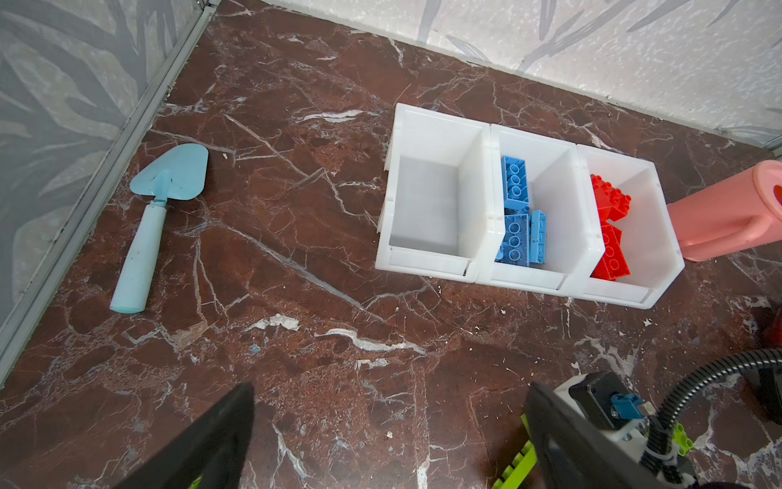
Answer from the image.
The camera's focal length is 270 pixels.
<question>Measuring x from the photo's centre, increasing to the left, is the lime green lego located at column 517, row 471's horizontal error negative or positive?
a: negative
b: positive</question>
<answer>a</answer>
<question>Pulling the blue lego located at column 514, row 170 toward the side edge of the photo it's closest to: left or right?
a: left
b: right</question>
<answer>b</answer>
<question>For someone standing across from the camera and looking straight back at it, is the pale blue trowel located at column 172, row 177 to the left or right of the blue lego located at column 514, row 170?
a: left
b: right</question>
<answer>b</answer>
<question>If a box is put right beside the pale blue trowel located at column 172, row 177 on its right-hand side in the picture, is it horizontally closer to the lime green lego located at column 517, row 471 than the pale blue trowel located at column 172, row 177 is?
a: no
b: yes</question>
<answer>b</answer>
